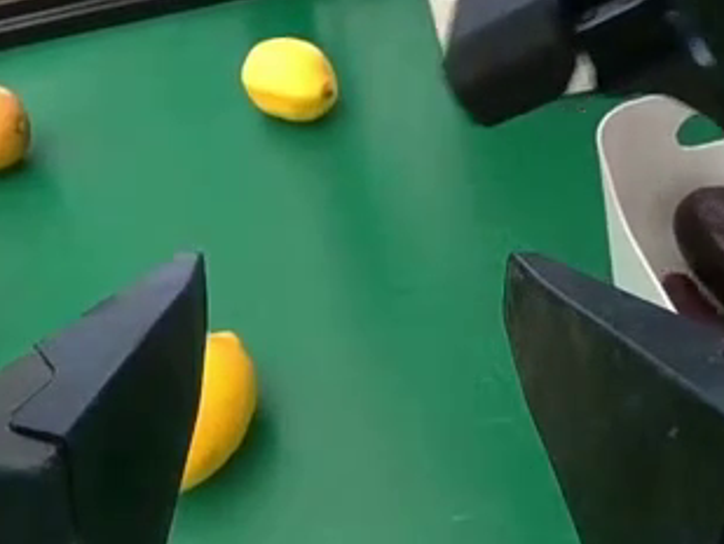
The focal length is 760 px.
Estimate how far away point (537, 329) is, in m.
0.097
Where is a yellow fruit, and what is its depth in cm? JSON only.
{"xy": [221, 406], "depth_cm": 29.7}
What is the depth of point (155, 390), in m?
0.078
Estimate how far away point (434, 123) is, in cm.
45.0
